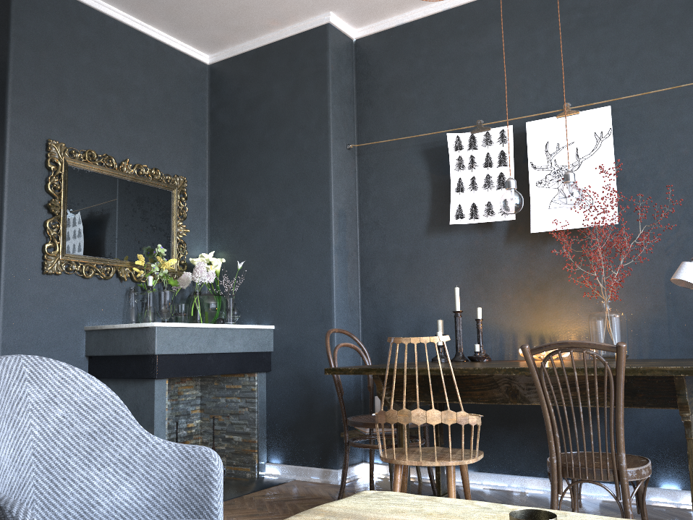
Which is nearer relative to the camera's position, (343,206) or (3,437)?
(3,437)

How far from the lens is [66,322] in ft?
12.0

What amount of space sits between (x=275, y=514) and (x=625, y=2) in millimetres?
3287

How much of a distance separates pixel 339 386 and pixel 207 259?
1691 millimetres

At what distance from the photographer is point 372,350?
164 inches

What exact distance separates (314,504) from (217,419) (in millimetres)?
1203

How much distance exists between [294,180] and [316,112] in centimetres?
47

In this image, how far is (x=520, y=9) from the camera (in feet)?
12.7

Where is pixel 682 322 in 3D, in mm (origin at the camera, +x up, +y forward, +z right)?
(-317, 3215, 1690)

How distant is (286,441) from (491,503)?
126 inches

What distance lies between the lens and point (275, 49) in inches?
177

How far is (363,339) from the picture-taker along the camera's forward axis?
4216mm

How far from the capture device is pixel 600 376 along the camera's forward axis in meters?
2.46

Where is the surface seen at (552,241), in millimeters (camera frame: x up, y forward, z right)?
(106, 3614, 1160)

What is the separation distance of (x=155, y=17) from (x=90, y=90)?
2.33 feet

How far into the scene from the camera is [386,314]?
163 inches

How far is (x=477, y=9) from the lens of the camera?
13.2ft

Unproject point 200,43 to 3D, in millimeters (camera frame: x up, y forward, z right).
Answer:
(1547, 4629, -1049)

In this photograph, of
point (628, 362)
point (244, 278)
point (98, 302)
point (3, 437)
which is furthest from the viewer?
point (244, 278)

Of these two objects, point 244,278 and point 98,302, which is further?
point 244,278

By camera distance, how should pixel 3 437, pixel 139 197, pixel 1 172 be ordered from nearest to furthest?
pixel 3 437 → pixel 1 172 → pixel 139 197

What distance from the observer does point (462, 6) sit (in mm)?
4076

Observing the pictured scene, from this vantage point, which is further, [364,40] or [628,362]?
[364,40]
